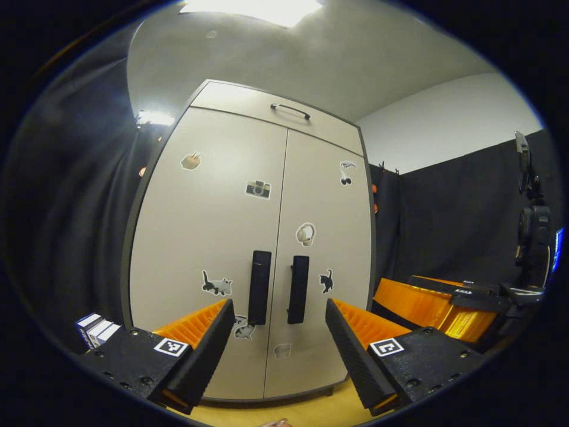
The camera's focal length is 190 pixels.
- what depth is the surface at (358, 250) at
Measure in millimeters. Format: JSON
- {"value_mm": 400}
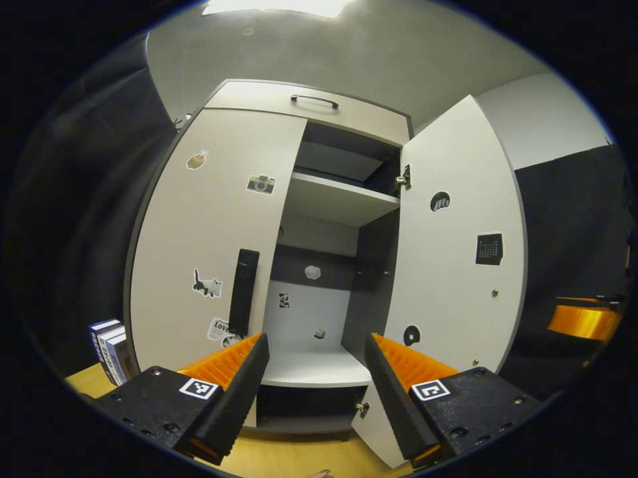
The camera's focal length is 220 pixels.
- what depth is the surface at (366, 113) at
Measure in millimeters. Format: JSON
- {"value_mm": 415}
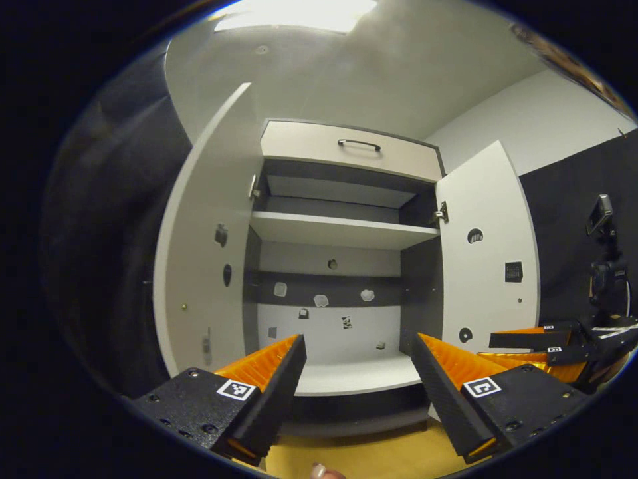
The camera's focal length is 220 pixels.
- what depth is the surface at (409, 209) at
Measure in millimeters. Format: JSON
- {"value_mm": 643}
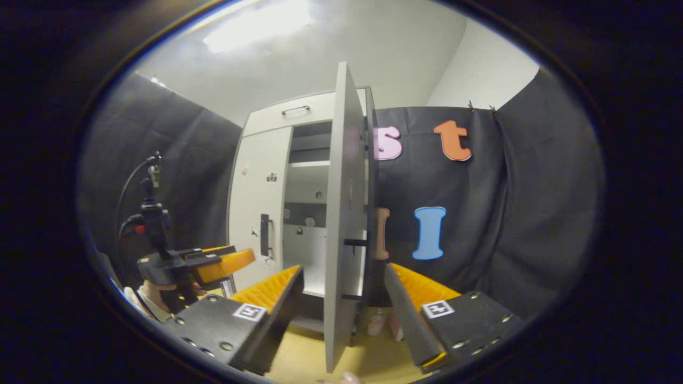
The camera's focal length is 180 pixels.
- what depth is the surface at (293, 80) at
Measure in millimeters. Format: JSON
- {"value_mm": 1160}
